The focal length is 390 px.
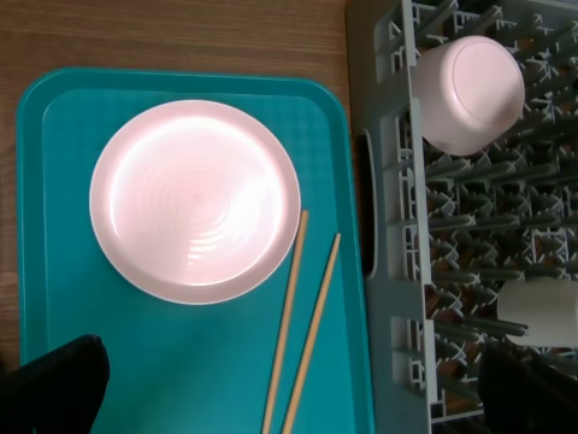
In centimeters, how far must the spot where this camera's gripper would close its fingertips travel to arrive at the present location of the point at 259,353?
29.8

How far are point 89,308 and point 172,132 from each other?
0.174 metres

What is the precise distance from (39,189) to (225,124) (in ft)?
0.567

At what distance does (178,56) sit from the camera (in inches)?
15.20

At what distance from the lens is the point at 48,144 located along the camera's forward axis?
344 millimetres

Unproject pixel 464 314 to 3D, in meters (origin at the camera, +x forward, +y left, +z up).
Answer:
(0.428, -0.194, -0.107)

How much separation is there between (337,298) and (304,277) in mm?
43

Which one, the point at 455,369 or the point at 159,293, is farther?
the point at 455,369

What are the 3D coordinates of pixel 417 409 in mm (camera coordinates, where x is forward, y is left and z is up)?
(328, -109, -163)

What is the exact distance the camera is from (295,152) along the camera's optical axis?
406 mm

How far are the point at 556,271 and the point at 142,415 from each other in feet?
1.550

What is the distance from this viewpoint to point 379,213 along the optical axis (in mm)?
381

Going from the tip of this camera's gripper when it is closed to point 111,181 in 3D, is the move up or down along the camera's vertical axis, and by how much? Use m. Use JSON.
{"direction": "up", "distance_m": 0.065}

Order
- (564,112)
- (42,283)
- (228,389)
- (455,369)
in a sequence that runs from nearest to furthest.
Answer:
(42,283)
(228,389)
(455,369)
(564,112)

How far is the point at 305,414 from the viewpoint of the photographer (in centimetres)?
38.1

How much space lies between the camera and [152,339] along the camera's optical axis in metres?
0.351

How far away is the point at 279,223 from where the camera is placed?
38.7 cm

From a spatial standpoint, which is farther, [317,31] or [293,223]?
[317,31]

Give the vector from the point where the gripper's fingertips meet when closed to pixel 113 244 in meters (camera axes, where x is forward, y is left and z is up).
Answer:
(0.245, 0.152, 0.011)

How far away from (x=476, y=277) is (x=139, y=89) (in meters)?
0.353

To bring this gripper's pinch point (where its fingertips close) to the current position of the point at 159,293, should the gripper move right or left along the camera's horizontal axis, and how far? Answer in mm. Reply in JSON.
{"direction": "left", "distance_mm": 114}

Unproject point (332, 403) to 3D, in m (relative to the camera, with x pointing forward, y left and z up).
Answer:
(0.390, -0.044, -0.187)

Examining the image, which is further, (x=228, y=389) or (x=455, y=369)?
(x=455, y=369)

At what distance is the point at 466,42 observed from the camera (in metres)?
0.363

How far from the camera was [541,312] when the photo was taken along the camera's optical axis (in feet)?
1.224

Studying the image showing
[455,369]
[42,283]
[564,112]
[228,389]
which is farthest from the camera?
[564,112]

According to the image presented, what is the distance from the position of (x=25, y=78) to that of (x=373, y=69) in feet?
1.055
